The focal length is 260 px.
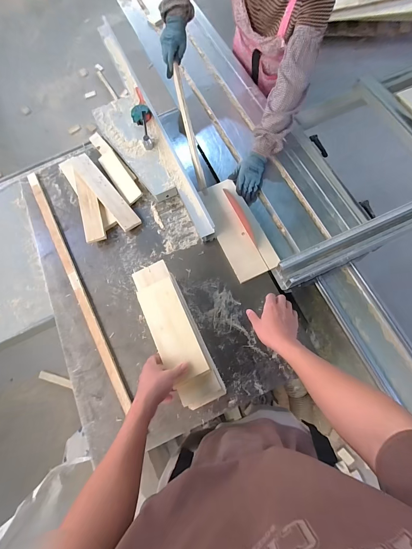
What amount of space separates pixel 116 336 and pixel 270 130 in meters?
0.77

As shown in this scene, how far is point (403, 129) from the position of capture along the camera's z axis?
36.53 inches

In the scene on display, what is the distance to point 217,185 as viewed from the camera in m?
0.85

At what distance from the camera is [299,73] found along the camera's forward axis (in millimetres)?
734

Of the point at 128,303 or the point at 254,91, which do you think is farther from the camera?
the point at 254,91

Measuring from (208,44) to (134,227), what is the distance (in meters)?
0.82

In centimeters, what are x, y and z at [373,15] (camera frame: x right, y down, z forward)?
(121.8, -187.9, 189.3)

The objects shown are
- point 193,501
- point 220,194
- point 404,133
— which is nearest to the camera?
point 193,501

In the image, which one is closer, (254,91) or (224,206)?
(224,206)

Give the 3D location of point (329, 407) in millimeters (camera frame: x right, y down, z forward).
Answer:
(200, 215, 422)

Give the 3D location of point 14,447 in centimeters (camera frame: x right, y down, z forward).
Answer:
(-79.6, 71.8, 108.4)

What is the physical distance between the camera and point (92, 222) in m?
0.80

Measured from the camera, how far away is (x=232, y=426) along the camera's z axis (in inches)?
20.77

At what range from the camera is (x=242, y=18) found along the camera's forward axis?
82.0 cm

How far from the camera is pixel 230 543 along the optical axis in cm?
26.0

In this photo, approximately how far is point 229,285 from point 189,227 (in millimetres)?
229

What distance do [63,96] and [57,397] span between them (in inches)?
76.65

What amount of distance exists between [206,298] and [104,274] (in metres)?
0.32

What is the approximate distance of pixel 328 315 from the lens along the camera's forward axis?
0.87m

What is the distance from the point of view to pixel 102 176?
846mm

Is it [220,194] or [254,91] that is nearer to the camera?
[220,194]

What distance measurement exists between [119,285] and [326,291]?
64.0 cm

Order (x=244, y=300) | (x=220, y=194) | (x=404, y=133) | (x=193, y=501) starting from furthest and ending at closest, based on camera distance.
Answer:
1. (x=404, y=133)
2. (x=220, y=194)
3. (x=244, y=300)
4. (x=193, y=501)
